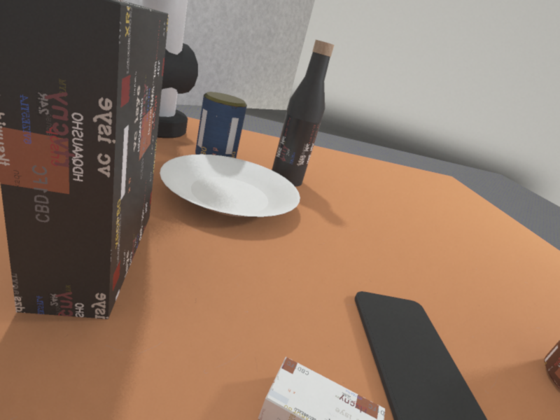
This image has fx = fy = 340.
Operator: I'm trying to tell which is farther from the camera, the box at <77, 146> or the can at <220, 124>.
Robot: the can
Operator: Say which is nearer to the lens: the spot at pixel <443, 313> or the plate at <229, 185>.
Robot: The spot at pixel <443, 313> is nearer the lens.
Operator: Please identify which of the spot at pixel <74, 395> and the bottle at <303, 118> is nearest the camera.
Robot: The spot at pixel <74, 395> sits closer.
